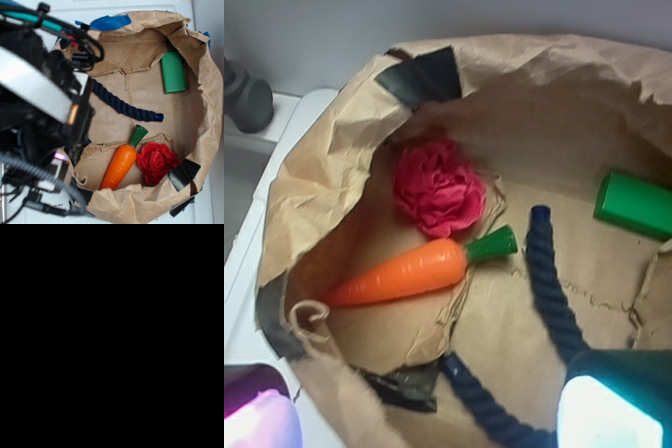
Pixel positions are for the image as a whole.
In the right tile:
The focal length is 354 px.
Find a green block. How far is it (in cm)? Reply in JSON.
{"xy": [646, 206], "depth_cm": 21.8}
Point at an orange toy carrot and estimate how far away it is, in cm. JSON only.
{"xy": [406, 272], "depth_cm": 21.0}
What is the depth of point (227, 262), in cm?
24.9
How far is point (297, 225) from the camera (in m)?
0.13
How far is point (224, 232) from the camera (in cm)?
32.6
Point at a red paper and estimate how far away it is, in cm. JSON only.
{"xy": [438, 189], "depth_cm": 20.2}
